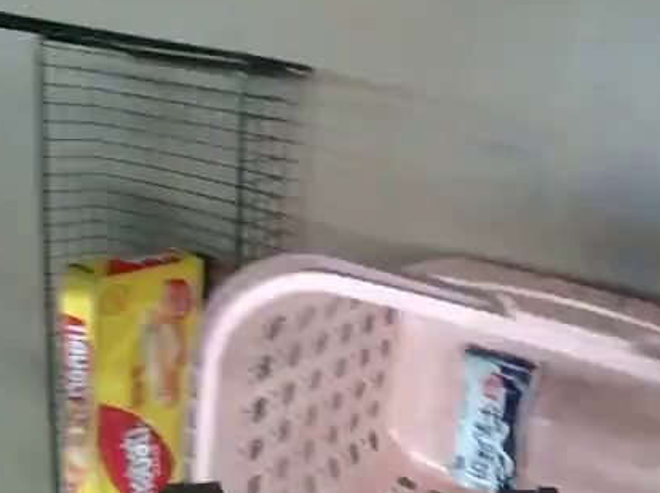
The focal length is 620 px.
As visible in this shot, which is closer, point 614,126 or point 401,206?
point 614,126

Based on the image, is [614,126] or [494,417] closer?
[614,126]

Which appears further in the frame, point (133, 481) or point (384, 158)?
point (133, 481)

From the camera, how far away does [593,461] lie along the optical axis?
351mm

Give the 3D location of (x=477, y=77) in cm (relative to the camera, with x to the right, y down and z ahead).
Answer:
(8.6, -9.9, 36.3)

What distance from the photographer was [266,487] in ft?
1.031

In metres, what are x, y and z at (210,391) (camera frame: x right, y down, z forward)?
(-0.050, 0.062, 0.265)

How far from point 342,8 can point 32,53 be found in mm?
284

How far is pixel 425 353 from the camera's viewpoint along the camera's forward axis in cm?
39.9

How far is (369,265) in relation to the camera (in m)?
0.416

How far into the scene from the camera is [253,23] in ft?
1.429

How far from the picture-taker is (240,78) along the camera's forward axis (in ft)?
1.472

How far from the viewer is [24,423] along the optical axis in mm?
635

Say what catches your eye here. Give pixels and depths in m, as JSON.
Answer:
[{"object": "yellow packet", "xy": [128, 386], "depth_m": 0.446}, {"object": "white packet", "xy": [489, 418], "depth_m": 0.359}]

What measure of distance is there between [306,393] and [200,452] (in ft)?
0.237

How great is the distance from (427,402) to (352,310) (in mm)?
106

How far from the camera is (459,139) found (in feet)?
1.226

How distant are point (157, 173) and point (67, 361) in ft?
0.513
